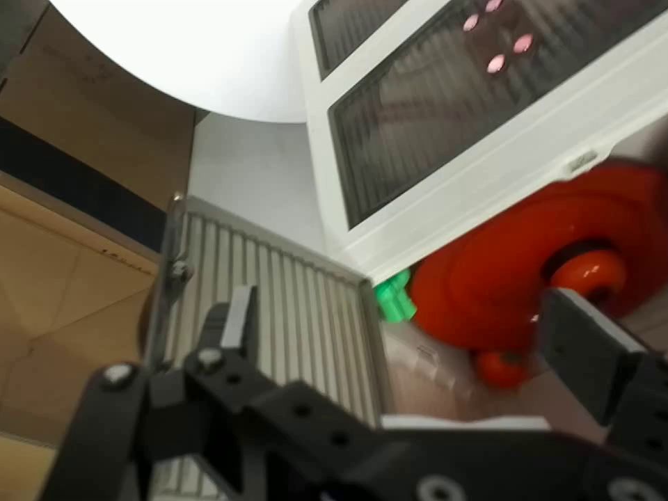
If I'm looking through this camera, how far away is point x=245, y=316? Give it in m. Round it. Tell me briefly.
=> The distance from the camera to point x=245, y=316 is 0.13 m.
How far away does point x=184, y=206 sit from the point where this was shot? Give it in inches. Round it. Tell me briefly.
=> The distance from the camera to point x=184, y=206 is 13 in.
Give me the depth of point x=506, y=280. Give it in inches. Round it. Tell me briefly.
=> Point x=506, y=280 appears at a camera distance of 19 in.
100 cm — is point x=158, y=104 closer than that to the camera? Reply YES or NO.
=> NO
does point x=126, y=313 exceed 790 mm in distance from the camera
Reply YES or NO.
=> YES
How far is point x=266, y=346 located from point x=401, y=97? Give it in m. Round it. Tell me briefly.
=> Straight-line distance, point x=266, y=346 to point x=401, y=97: 0.34 m.
